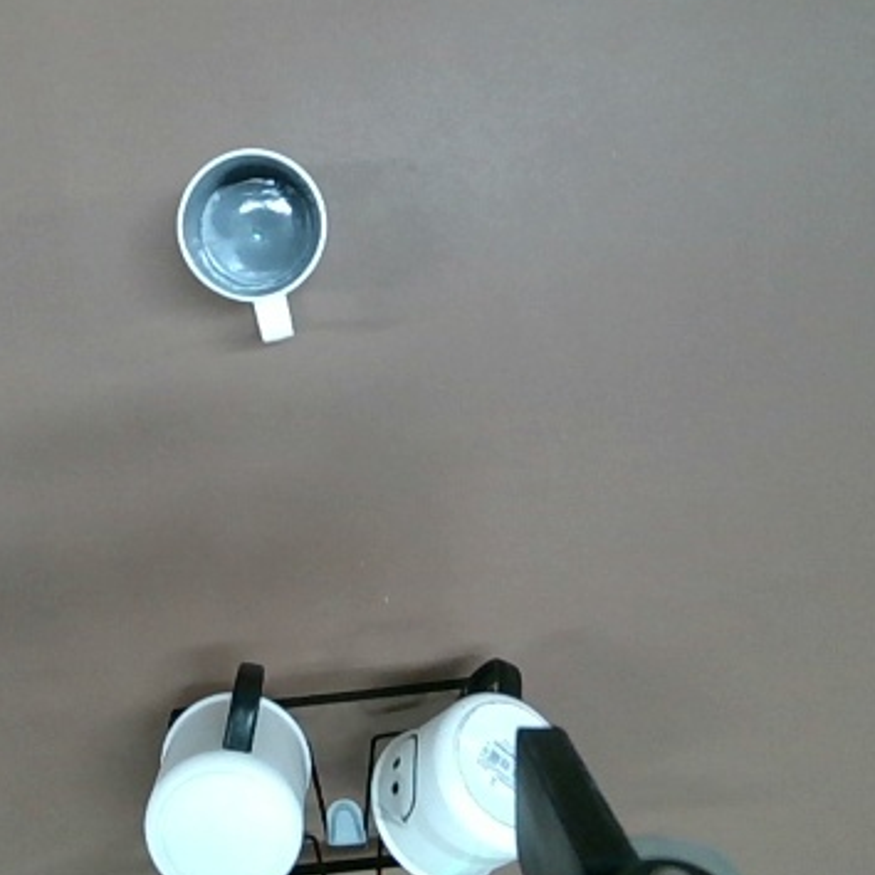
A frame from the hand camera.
The gap from the gripper tips to the cup at pixel (223, 821) is around 38.3 centimetres.
